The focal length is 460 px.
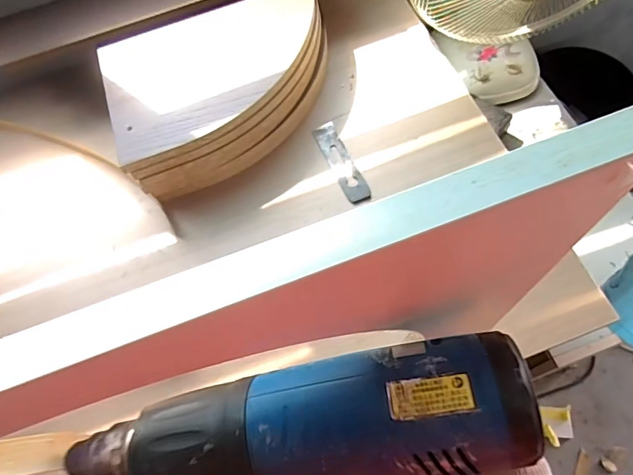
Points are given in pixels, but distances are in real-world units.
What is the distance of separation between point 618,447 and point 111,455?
53.69 inches

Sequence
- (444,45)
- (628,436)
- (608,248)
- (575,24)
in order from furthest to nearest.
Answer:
(575,24), (628,436), (444,45), (608,248)

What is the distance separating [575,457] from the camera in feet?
3.964

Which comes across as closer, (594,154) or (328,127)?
(594,154)

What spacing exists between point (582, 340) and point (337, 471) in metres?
0.706

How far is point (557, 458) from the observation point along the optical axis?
1220 millimetres

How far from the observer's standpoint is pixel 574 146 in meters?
0.161

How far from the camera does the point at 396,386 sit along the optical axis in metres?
0.232

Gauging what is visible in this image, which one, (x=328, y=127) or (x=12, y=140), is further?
(x=12, y=140)

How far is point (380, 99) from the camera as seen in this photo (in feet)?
2.586

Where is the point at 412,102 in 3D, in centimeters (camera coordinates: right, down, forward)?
(16.4, -23.1, 77.5)

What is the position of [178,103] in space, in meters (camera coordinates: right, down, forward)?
(-0.208, -0.204, 0.701)

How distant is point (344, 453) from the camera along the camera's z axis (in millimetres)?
230

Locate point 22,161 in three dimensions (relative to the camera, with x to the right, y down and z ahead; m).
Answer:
(-0.578, -0.150, 0.923)

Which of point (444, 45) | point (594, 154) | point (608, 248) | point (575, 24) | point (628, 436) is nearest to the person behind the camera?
point (594, 154)

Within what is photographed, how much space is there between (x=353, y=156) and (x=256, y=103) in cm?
17.6

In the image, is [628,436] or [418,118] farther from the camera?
[628,436]

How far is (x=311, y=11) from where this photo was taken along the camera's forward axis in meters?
0.772

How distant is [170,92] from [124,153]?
128mm

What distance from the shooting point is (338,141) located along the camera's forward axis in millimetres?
759

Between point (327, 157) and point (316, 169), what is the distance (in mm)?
27

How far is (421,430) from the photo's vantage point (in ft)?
0.729

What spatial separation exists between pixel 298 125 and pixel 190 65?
0.668 feet
